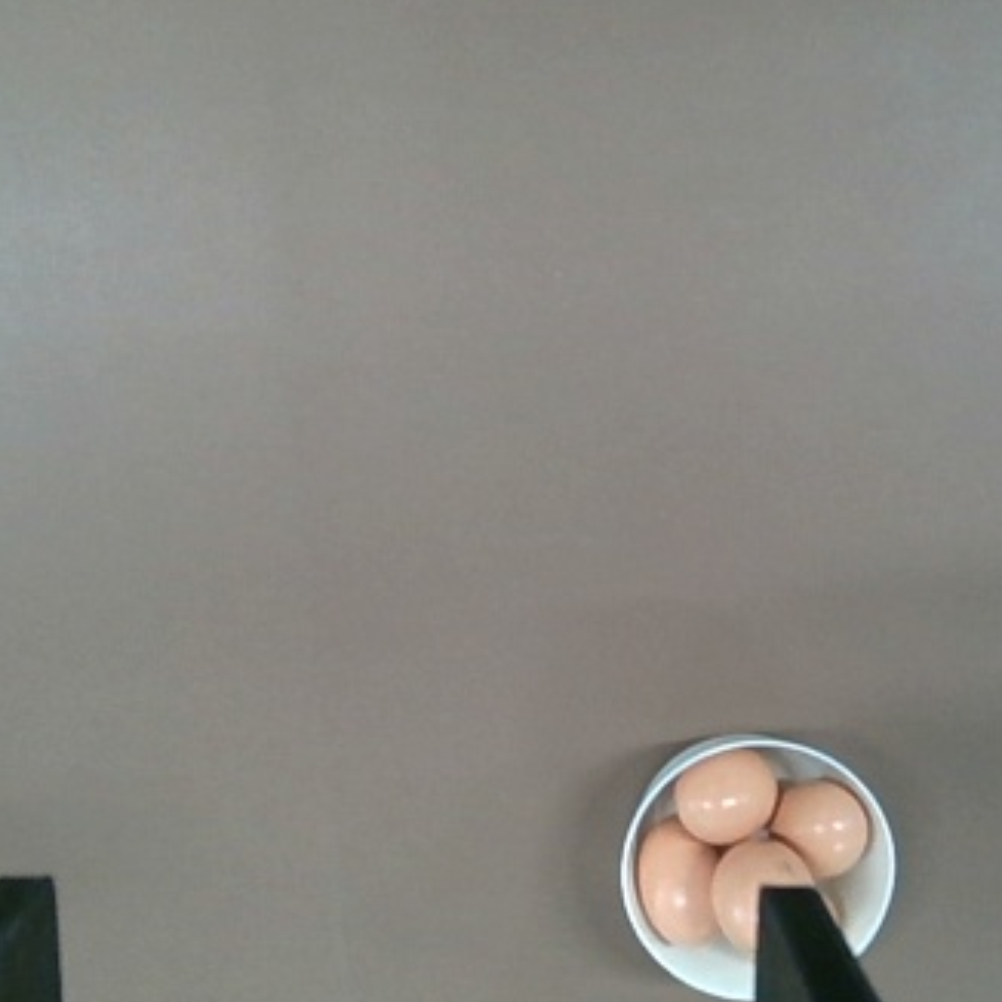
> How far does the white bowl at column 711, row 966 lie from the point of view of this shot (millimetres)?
About 517 mm from the camera.
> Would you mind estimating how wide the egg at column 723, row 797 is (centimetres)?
The egg at column 723, row 797: about 4 cm.
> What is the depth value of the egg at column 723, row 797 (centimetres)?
Close to 50 cm.
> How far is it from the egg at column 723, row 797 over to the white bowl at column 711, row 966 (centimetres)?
About 8 cm apart.
